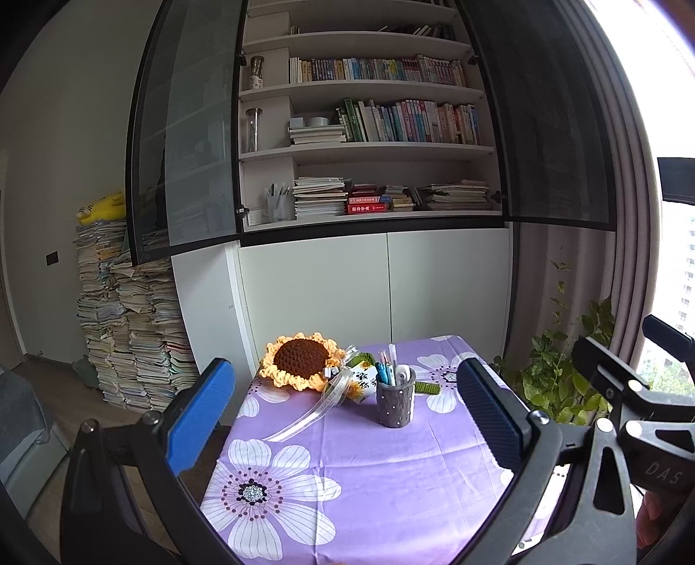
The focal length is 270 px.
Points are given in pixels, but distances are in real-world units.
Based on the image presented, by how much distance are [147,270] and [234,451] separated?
868mm

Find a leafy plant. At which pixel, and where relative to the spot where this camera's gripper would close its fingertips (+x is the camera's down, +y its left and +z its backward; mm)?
(560, 373), offset (225, -611, -425)

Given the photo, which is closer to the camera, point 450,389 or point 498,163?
point 450,389

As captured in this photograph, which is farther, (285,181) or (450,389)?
(285,181)

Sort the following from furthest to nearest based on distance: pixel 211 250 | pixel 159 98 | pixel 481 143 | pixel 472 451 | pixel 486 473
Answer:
pixel 481 143, pixel 211 250, pixel 159 98, pixel 472 451, pixel 486 473

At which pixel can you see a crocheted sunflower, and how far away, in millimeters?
(301, 360), 576 millimeters

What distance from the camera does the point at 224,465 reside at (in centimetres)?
33.5

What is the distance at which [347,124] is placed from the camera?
93.5cm

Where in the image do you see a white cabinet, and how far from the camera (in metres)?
(382, 287), 0.937 metres

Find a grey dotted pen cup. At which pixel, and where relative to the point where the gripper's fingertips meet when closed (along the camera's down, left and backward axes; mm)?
(395, 404), offset (170, -80, -287)

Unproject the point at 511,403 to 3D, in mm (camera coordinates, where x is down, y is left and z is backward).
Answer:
(41, -56, -72)

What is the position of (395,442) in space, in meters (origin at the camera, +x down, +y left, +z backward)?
(0.271, -0.080, -0.394)

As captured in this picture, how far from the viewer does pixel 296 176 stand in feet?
3.202

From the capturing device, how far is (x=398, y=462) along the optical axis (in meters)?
0.348

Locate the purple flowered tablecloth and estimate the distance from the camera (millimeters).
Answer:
(382, 478), 319 millimeters

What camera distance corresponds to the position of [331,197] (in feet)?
2.975

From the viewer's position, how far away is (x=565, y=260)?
0.698 metres

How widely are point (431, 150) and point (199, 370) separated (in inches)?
50.05

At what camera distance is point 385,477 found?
1.054 feet

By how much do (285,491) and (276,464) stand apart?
61 mm

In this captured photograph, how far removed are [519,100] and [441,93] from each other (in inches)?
13.03

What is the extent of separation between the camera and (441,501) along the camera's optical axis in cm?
26.0
